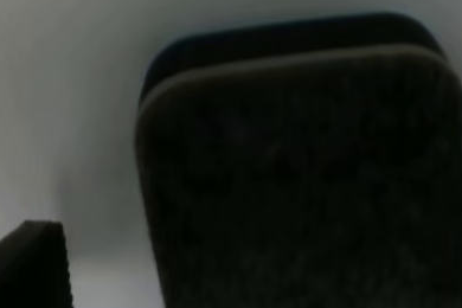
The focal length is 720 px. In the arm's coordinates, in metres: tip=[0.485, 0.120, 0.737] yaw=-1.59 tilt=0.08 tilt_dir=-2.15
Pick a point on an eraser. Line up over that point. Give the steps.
Eraser: at (308, 190)
Going straight down, the gripper lands at: (296, 241)
Offset right in the image: about 0.001 m
Offset up in the image: about 0.016 m
Image right, in the arm's axes = (cos(yaw), sin(yaw)) = (cos(-1.59), sin(-1.59)) = (-0.019, -1.000)
Image up, in the arm's axes = (-sin(yaw), cos(yaw)) = (1.000, -0.019)
Move = offset right * image right + offset up * image up = 0.001 * (-0.019, -1.000) + 0.016 * (1.000, -0.019) = (0.016, -0.001) m
Target = tip + move = (0.485, 0.120) + (0.016, -0.001) = (0.501, 0.119) m
Distance to move = sqrt(0.016^2 + (-0.001)^2) = 0.016 m
Lined up before moving (within 0.02 m)? 0.016 < 0.02, so yes
